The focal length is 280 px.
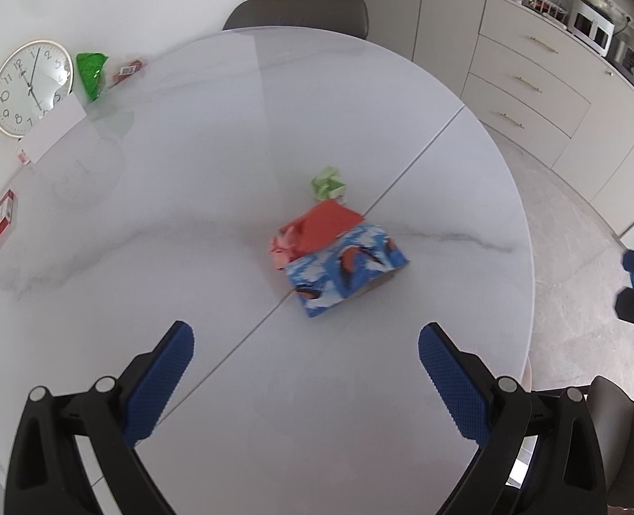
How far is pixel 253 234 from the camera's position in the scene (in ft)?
0.900

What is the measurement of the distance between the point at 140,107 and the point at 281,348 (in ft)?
1.779

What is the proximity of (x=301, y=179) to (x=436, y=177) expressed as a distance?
0.535 ft

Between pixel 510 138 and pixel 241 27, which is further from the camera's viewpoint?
pixel 510 138

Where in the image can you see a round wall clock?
[32,87]

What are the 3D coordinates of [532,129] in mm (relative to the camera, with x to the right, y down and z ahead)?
(1390, -800, 1249)

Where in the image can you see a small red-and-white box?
(2,223)

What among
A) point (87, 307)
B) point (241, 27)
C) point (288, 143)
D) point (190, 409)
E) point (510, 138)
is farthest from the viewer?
point (510, 138)

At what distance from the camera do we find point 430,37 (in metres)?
1.259

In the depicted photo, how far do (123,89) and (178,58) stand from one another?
170 millimetres

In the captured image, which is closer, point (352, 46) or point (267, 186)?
point (267, 186)

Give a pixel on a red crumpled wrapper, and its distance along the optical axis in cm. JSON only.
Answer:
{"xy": [319, 228], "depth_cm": 22.3}

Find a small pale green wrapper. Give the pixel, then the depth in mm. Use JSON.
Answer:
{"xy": [329, 183], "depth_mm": 274}

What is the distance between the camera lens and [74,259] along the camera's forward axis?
0.266m

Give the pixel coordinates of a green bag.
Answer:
[90,71]

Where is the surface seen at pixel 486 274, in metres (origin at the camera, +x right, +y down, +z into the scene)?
(0.174, 0.018, 0.249)

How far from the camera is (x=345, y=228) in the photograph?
0.226 metres

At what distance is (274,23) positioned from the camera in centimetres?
63.1

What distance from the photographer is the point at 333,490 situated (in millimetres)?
167

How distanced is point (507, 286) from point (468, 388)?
23.0cm

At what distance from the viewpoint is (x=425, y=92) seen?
0.404 metres

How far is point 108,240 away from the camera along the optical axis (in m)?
0.278

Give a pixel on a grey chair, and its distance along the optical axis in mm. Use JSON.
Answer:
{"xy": [297, 11], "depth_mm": 612}
